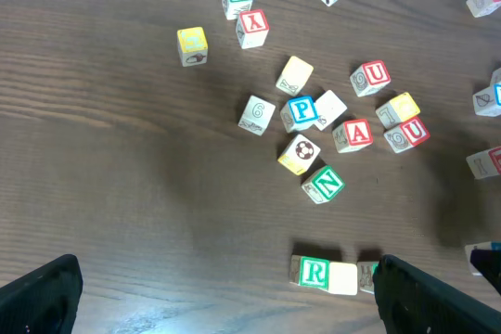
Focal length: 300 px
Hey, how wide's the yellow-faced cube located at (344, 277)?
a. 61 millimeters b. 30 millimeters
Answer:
b. 30 millimeters
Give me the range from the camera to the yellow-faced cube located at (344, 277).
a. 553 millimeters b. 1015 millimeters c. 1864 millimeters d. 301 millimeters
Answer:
d. 301 millimeters
